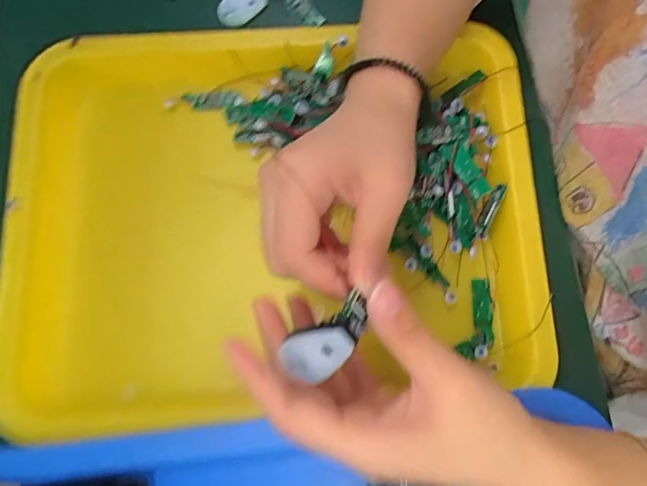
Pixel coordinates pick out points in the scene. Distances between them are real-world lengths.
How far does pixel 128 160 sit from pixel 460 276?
24.1cm

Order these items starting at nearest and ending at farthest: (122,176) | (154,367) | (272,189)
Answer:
(272,189), (154,367), (122,176)

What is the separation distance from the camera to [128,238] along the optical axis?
34.9 cm

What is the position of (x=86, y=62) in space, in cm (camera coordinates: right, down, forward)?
(-16.0, -12.2, 36.1)

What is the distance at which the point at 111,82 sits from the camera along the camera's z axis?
0.365 meters

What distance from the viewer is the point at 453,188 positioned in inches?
12.74

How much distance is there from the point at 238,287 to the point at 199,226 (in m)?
0.050

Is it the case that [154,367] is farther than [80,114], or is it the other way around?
[80,114]

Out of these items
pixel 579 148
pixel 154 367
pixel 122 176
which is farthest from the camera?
pixel 122 176

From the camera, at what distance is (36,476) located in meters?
0.282

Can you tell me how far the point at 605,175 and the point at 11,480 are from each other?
37.4cm

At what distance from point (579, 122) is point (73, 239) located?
326mm

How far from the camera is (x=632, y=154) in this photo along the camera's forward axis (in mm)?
261

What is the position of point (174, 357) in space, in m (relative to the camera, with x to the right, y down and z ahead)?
(-0.095, 0.075, 0.330)

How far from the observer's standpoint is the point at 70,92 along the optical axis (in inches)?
14.23

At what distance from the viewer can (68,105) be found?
0.361 metres

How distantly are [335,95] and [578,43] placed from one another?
0.156m

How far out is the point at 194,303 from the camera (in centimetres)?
34.3

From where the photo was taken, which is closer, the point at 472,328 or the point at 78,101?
the point at 472,328

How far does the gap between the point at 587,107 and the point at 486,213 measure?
0.275ft

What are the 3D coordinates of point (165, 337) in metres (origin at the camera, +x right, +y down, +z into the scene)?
(-0.102, 0.062, 0.334)

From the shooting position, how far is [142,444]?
287 mm
